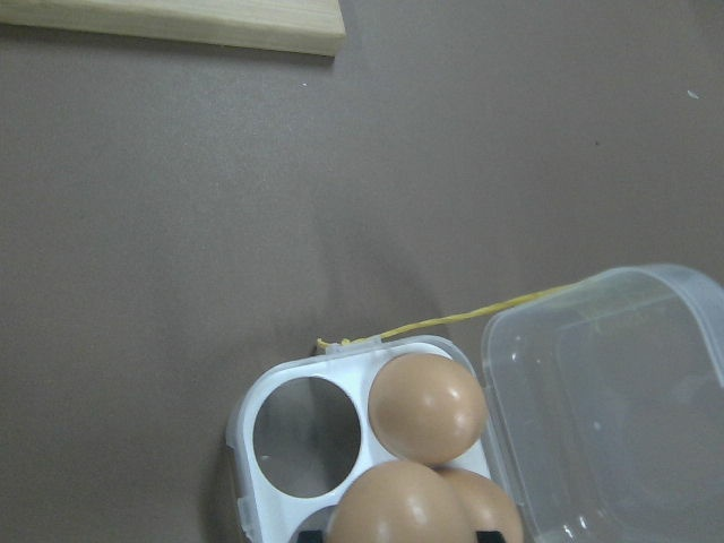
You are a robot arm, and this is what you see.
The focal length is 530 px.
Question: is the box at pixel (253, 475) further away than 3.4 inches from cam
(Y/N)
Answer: Y

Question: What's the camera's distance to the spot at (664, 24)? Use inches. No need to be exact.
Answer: 18 inches

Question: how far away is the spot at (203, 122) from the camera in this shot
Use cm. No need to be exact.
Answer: 25 centimetres

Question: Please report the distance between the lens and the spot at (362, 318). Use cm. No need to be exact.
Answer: 25 centimetres

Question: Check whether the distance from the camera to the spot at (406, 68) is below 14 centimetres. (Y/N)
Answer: N

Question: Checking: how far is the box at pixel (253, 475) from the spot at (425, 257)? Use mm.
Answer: 142 millimetres

